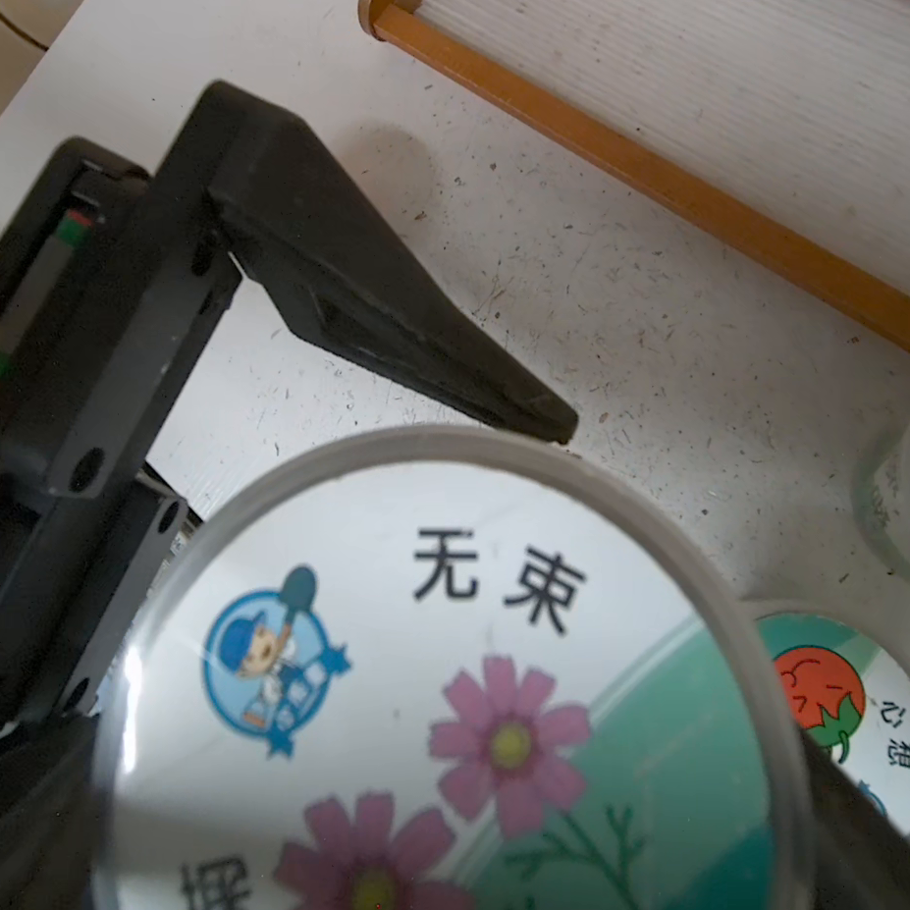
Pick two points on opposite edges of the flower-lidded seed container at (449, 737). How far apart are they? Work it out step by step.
True size: about 8.0 cm
Edge pixels: (103, 708), (786, 708)
Apparent size = 786 - 103 = 683 px
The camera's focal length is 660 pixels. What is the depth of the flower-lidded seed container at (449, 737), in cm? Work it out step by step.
Depth = focal length * true size / apparent size = 660 * 8.0 / 683 = 7.7 cm
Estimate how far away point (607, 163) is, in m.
0.391
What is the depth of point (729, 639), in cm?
7.3
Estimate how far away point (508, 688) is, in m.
0.075
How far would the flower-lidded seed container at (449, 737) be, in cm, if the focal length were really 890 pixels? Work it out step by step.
Depth = focal length * true size / apparent size = 890 * 8.0 / 683 = 10.4 cm
